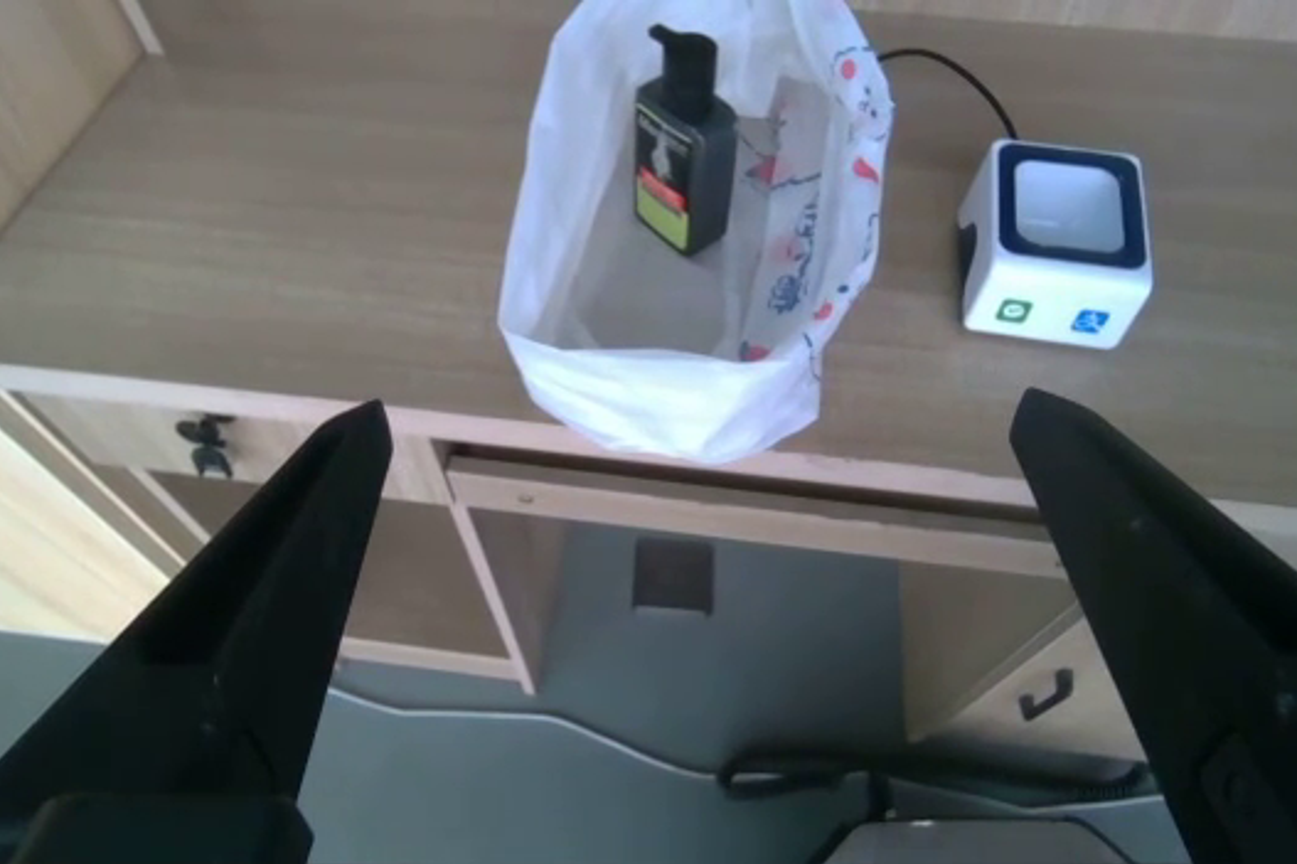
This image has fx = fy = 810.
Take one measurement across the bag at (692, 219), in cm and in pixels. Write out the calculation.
True span ≈ 18.4 cm
Edges: (519, 195), (878, 246)
Span in pixels = √((878 − 519)² + (246 − 195)²) = 363 px
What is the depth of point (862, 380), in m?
0.469
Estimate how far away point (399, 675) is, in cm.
107.7
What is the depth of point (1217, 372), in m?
0.475
